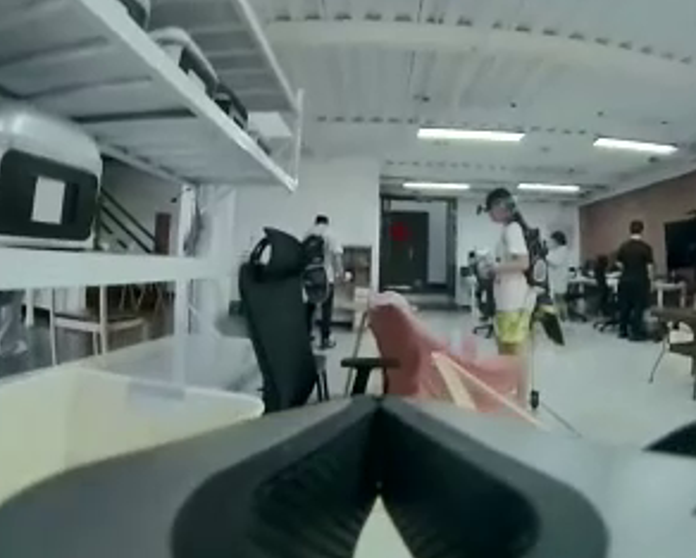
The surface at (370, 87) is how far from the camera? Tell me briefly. The surface at (370, 87) has a depth from the camera of 3334 mm.
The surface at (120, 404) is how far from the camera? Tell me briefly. The surface at (120, 404) has a depth from the camera of 364 mm.
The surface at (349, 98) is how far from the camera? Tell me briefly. The surface at (349, 98) has a depth from the camera of 3661 mm.
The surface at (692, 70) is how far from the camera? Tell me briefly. The surface at (692, 70) has a depth from the camera of 2047 mm.
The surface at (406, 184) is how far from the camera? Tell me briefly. The surface at (406, 184) has a depth from the camera of 4804 mm.
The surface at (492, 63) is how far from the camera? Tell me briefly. The surface at (492, 63) has a depth from the camera of 2663 mm.
